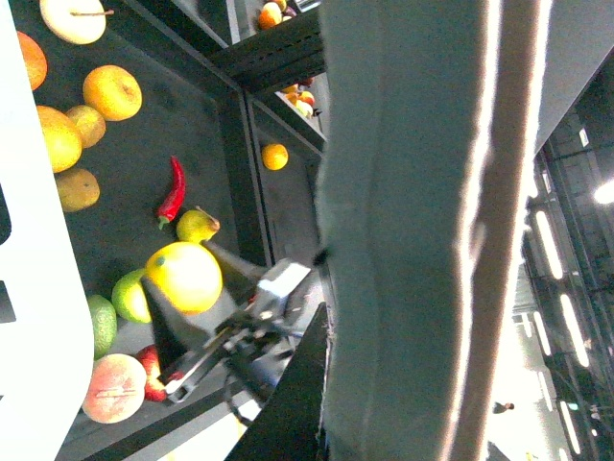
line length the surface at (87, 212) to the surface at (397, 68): 576 millimetres
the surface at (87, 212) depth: 531 millimetres
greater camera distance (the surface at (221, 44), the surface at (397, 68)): the surface at (221, 44)
